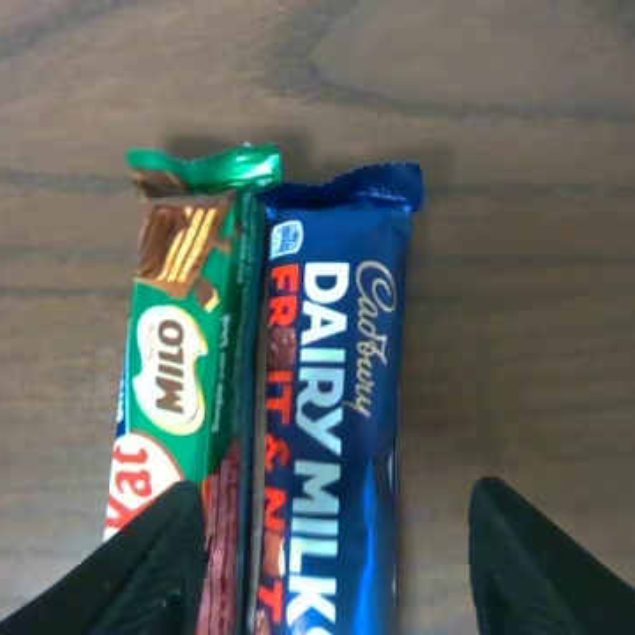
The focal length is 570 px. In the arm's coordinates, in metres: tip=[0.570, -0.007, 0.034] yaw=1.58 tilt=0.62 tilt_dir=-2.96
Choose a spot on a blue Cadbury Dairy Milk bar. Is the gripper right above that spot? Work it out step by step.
Blue Cadbury Dairy Milk bar: pixel (336, 369)
Where the gripper would land: (341, 507)
Error right in the picture ~ -0.001 m
Error up in the picture ~ 0.027 m
Picture right, in the arm's axes = (cos(yaw), sin(yaw)) = (cos(1.58), sin(1.58)) = (-0.009, 1.000)
Picture up, in the arm's axes = (-sin(yaw), cos(yaw)) = (-1.000, -0.009)
Move = error right * picture right + error up * picture up = -0.001 * (-0.009, 1.000) + 0.027 * (-1.000, -0.009) = (-0.027, -0.001) m
New position = tip + move = (0.570, -0.007) + (-0.027, -0.001) = (0.543, -0.008) m
Length of the move = sqrt((-0.027)**2 + (-0.001)**2) = 0.027 m
Lined up (within 0.02 m)? 0.027 >= 0.02, so no
